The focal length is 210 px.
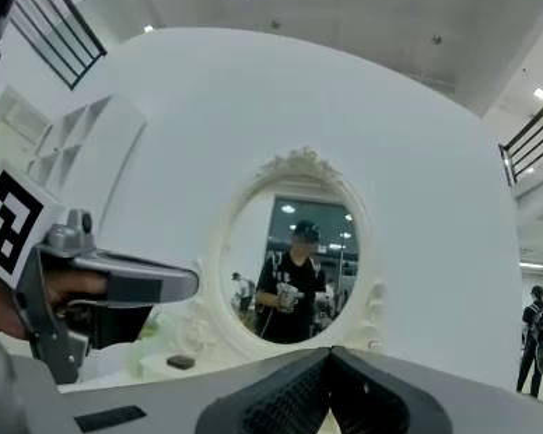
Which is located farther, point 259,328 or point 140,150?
point 140,150

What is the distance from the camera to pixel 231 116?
0.95 m

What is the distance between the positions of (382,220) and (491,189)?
0.53 m

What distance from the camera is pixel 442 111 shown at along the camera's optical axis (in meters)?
0.74

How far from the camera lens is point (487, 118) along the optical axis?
282.4 cm

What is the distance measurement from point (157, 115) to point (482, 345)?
1783 mm

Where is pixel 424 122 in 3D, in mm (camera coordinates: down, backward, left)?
(-436, -731, -628)

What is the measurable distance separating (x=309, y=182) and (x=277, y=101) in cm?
46.2

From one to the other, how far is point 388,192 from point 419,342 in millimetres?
497

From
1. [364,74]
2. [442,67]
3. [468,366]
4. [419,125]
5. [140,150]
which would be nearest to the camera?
[468,366]

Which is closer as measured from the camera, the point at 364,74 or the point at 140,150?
the point at 364,74

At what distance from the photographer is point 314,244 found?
0.66 m

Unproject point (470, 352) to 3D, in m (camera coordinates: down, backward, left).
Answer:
(0.413, -0.382, -0.600)

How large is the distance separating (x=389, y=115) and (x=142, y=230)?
1123 mm

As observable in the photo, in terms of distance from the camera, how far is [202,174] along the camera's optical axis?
861mm

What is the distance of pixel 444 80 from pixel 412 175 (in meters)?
4.89

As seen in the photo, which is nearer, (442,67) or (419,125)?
(419,125)

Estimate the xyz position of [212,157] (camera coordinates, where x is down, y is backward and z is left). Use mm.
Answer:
(-243, -883, 246)

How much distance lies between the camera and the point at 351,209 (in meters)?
0.63

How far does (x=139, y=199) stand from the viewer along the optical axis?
914mm

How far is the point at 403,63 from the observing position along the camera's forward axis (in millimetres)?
3436

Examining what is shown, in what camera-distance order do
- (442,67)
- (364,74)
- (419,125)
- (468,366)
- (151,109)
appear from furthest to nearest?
(442,67) → (151,109) → (364,74) → (419,125) → (468,366)

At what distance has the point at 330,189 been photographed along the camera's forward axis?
69.3 cm
